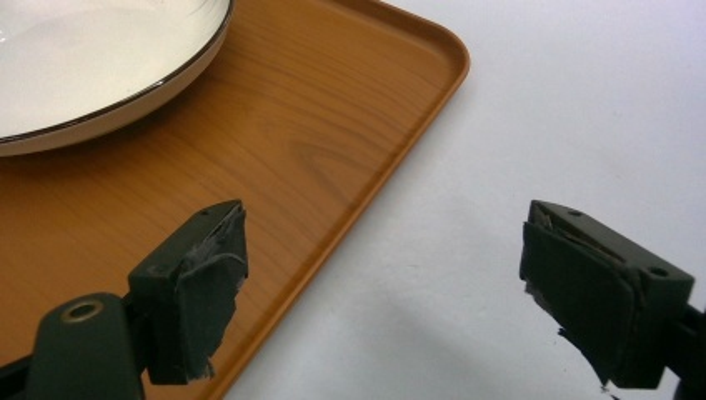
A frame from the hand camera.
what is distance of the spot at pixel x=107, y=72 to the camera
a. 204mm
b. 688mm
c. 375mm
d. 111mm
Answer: a
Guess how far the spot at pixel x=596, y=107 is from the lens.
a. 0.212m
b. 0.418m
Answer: a
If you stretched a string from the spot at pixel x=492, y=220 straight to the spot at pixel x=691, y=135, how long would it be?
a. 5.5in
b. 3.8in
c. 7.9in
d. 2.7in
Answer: a
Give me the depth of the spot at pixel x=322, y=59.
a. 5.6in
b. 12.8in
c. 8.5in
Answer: c
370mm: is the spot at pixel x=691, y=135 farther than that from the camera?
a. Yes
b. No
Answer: b
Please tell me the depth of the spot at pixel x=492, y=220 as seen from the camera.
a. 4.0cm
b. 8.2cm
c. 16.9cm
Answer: c
